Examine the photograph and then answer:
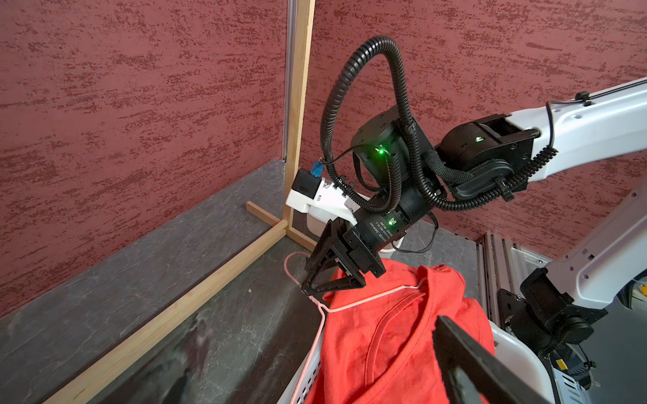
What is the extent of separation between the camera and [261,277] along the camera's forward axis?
1.537 feet

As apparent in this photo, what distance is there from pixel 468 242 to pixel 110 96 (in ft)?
2.828

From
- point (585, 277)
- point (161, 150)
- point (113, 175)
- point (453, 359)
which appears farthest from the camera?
point (161, 150)

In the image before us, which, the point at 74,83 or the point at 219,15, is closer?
the point at 74,83

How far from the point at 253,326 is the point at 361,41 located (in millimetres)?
707

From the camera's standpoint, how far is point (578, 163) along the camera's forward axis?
0.223 metres

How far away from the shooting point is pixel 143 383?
6.3 cm

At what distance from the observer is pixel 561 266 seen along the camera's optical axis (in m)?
0.352

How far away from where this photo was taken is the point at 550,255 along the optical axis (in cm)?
64.0

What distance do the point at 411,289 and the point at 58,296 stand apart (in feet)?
1.917

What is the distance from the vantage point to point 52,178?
35.5 centimetres

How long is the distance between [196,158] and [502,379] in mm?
640

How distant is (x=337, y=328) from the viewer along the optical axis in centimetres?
29.5

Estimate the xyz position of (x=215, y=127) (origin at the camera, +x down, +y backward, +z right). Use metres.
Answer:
(-0.176, -0.583, -0.271)

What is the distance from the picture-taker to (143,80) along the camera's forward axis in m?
0.411

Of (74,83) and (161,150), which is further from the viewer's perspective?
(161,150)

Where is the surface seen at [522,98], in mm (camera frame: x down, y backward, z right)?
(-222, -526, 468)
